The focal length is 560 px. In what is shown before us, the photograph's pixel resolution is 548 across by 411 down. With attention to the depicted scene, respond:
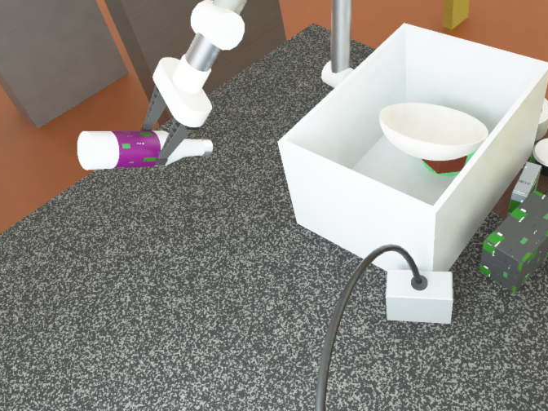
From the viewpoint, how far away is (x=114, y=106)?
283.5cm

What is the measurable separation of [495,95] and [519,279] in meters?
0.38

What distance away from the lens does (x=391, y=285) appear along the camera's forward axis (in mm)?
889

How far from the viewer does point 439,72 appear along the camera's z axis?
1.13 meters

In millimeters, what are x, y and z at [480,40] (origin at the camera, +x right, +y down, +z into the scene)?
(1003, -801, 2666)

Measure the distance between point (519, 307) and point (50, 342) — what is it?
822 mm

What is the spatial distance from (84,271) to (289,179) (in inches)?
18.00

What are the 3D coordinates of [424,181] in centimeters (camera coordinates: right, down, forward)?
(30.5, -4.9, 111.8)

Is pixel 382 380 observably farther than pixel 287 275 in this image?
No

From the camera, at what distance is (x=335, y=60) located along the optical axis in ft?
3.69

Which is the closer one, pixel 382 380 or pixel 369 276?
pixel 382 380

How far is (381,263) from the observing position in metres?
0.99

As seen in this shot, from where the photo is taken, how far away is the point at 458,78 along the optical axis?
110.3 centimetres

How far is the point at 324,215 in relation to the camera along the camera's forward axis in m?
1.02

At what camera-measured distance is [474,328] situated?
898 millimetres

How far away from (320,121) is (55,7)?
6.724 feet

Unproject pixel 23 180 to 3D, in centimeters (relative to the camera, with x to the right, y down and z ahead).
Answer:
(-112.4, -11.2, 258.1)

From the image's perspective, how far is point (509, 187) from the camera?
42.23 inches

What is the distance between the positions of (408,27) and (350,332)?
1.996ft

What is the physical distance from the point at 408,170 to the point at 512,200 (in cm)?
22.6
